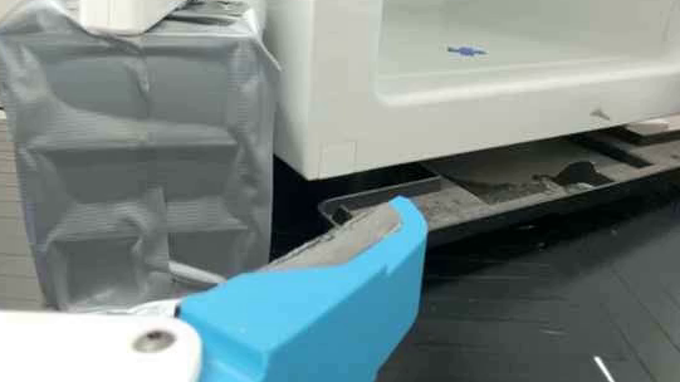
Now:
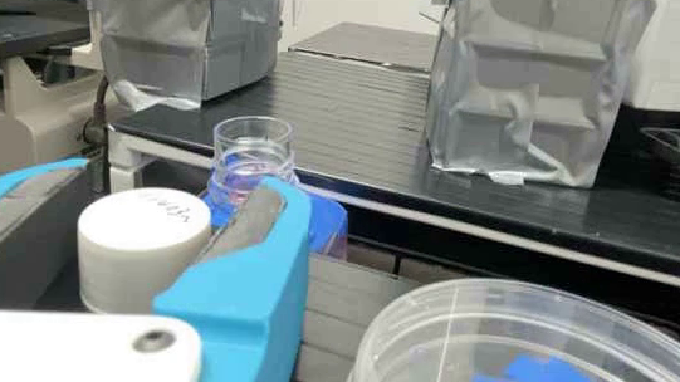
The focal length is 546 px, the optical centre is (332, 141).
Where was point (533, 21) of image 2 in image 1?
[124, 109]
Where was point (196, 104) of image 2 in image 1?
out of view
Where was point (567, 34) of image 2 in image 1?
[176, 119]
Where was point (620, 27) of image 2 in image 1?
[242, 101]
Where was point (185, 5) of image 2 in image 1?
out of view
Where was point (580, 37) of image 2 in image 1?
[194, 120]
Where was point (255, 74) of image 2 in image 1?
out of view
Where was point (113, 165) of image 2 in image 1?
out of view
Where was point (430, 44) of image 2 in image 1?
hidden
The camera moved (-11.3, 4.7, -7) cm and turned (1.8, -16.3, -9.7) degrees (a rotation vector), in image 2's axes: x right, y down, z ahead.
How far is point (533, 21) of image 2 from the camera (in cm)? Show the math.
In image 1: (124, 109)
Lens distortion: small
Corrected for the turn = (124, 109) rotated by (-1.8, 16.3, 9.7) degrees = (294, 108)
Parallax in x = 294 - 533 = -239 px
Pixels from centre = 294 - 332 = -38 px
Depth = (focal length × move right - pixels from centre × move ahead) / parallax = (546 × (-11.3) - (-38) × (-7)) / (-239) = (-6169.8 - 266) / (-239) = -6435.8 / (-239) = 26.9 cm
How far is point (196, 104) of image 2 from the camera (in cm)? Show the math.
In image 1: out of view, so can't triangulate
Depth by eye ≈ 36.0 cm
